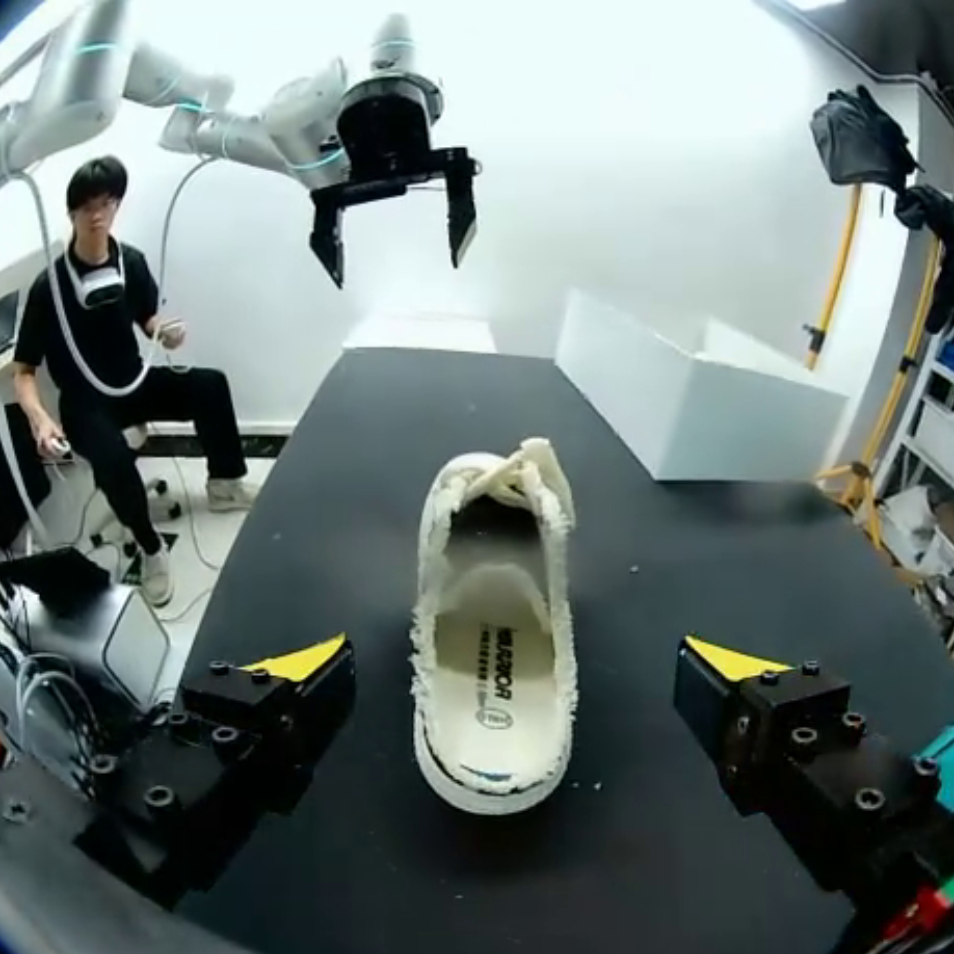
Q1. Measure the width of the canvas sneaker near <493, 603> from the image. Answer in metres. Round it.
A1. Approximately 0.08 m.

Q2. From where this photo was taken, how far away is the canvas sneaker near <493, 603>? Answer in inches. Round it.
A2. Approximately 9 in.

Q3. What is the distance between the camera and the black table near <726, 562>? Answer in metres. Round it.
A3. Approximately 0.36 m.

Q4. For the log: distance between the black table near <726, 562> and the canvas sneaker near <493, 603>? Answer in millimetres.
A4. Approximately 238 mm.

